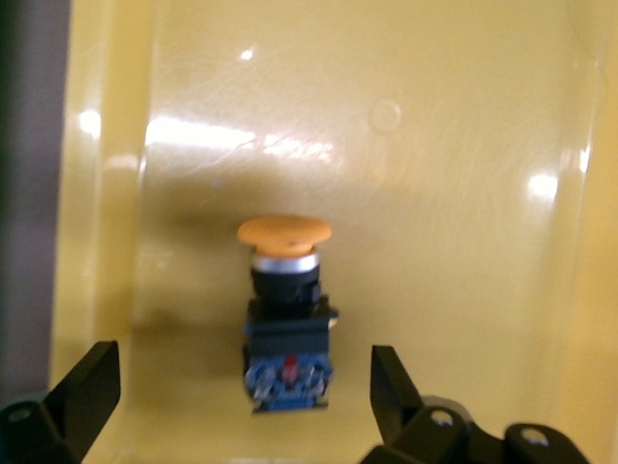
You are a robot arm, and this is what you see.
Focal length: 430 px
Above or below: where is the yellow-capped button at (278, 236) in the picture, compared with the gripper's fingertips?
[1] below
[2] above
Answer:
[2]
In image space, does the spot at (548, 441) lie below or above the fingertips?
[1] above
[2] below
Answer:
[2]
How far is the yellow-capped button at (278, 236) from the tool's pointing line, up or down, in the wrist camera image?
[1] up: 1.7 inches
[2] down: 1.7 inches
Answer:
[1]
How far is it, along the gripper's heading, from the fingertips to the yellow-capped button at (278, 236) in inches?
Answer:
0.8 inches
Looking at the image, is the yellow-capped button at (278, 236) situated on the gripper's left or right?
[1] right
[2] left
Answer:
[1]
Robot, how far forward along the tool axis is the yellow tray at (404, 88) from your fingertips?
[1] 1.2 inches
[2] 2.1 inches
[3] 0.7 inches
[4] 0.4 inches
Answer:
[2]
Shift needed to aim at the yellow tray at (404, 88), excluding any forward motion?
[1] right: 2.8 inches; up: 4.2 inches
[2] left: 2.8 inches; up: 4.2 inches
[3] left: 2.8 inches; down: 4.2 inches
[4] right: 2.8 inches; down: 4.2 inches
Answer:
[1]
